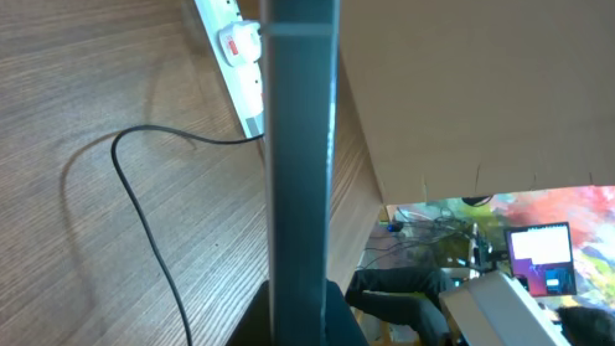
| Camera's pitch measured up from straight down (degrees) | 61 |
